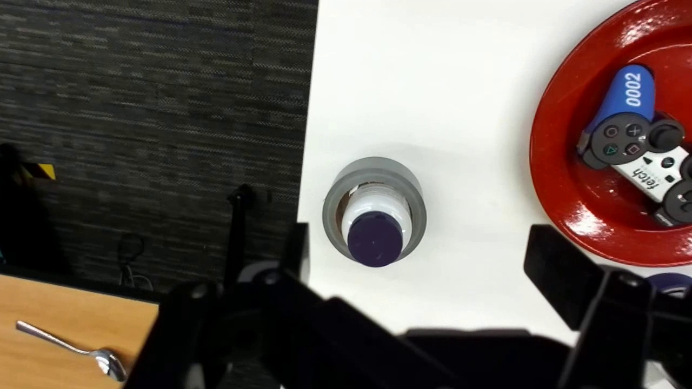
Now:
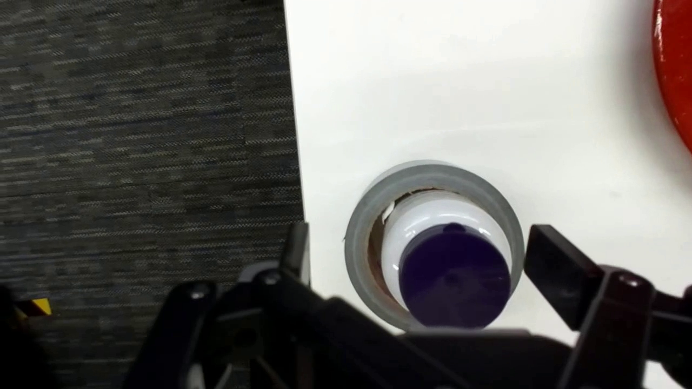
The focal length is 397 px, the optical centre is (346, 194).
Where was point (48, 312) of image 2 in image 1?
[53, 177]
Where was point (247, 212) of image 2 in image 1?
[244, 127]
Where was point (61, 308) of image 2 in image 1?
[65, 176]
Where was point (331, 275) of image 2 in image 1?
[312, 218]
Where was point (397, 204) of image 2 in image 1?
[359, 187]
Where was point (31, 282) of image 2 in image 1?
[38, 148]
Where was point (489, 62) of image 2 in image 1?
[440, 106]
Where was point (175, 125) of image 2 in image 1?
[190, 32]
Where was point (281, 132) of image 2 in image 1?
[287, 61]
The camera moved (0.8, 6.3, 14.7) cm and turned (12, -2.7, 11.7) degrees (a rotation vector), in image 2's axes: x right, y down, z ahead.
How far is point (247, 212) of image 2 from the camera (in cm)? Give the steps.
In image 1: (244, 127)
Lens distortion: small
Without the rotation = (244, 127) rotated by (-12, 2.7, -11.7) degrees = (262, 230)
Disparity in y = 230 − 212 = 18 px
Pixels from centre = 230 − 194 = 36 px
Depth = (focal length × move down − pixels from centre × move ahead) / disparity = (397 × 6.3 − 36 × 14.7) / 18 = (2501.1 − 529.2) / 18 = 1971.9 / 18 = 109.6 cm
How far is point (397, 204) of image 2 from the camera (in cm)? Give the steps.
In image 1: (359, 187)
Lens distortion: small
Without the rotation = (359, 187) rotated by (-12, 2.7, -11.7) degrees = (385, 266)
Disparity in y = 266 − 204 = 62 px
Pixels from centre = 266 − 194 = 72 px
Depth = (focal length × move down − pixels from centre × move ahead) / disparity = (397 × 6.3 − 72 × 14.7) / 62 = (2501.1 − 1058.4) / 62 = 1442.7 / 62 = 23.3 cm
